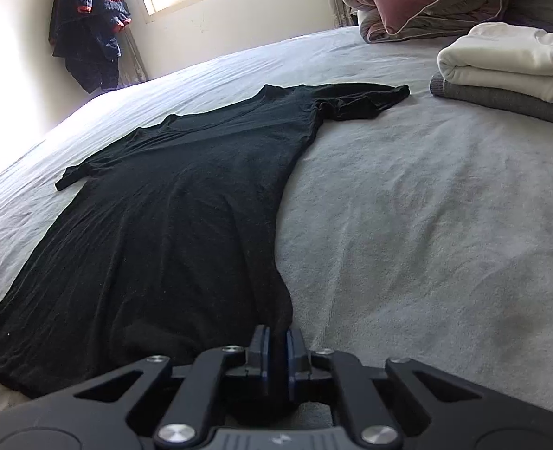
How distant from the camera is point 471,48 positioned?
33.4cm

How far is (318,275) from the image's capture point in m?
0.204

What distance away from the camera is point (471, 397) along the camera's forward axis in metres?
0.063

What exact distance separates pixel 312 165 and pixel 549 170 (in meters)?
0.217

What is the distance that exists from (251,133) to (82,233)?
24.0cm

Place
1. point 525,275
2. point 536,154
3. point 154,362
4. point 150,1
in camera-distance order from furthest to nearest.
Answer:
point 150,1 > point 536,154 > point 525,275 > point 154,362

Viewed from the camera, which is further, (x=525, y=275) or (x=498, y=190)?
(x=498, y=190)

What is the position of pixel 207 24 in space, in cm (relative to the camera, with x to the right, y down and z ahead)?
(-52.7, -155.6, 231.6)

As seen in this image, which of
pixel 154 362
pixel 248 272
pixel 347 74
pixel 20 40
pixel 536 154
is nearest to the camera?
pixel 154 362

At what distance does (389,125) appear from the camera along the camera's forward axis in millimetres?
361

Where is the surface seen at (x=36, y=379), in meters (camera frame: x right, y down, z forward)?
(-0.167, 0.103, 0.179)

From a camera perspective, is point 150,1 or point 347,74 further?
point 150,1

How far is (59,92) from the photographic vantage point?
6.820 feet

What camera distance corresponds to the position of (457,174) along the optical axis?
0.247m

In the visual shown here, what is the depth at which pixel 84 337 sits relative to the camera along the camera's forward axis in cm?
20.6

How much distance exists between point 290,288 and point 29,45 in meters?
2.751

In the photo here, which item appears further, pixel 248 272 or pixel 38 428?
pixel 248 272

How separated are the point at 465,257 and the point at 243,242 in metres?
0.145

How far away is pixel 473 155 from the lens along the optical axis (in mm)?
267

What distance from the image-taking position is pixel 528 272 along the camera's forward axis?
154 mm

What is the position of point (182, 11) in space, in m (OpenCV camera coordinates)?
(-0.732, -1.685, 2.267)

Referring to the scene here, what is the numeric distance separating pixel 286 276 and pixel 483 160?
19.8 cm

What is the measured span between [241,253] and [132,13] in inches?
115.05
